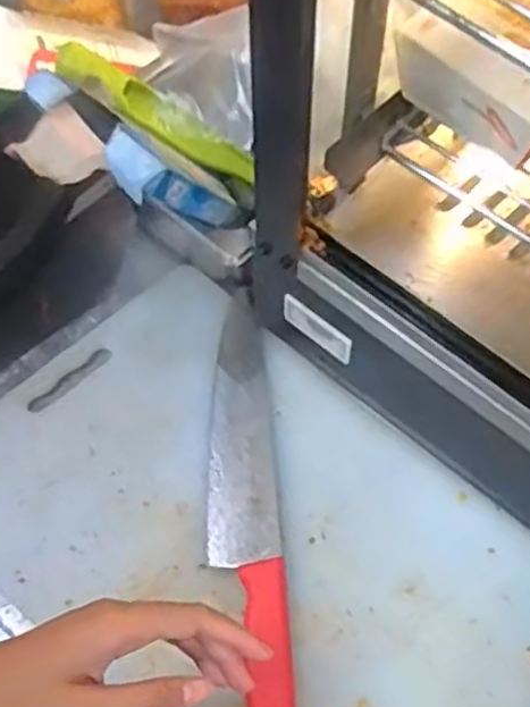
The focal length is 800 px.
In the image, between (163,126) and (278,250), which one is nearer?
(278,250)

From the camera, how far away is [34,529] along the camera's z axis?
0.553 meters

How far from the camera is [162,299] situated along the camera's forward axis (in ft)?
2.178

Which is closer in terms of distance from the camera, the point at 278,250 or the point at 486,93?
the point at 486,93

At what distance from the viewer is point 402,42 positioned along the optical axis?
49.0 centimetres

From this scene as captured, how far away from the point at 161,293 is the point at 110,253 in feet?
0.212

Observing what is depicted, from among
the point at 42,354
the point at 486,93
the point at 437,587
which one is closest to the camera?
the point at 486,93

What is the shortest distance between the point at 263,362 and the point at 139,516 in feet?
0.529

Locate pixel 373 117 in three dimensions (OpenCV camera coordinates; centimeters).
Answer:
(7.0, -14.3, 52.5)

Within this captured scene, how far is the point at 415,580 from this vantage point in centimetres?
53.2

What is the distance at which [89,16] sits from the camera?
29.73 inches

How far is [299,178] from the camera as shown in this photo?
518 millimetres

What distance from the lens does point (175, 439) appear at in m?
0.593

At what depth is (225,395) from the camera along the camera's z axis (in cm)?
62.0

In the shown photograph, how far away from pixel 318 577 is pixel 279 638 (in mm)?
51

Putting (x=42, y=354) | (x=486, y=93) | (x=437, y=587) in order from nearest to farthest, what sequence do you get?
(x=486, y=93) < (x=437, y=587) < (x=42, y=354)

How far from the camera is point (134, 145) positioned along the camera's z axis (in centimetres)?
51.6

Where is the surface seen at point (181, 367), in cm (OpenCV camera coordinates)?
(-6.4, 1.4, 63.2)

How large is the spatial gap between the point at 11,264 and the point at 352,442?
0.274m

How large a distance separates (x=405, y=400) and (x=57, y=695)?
35.8 cm

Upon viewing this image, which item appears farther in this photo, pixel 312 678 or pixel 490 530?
pixel 490 530

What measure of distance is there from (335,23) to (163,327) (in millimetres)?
271

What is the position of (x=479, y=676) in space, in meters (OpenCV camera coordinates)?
(0.142, 0.214, 0.490)
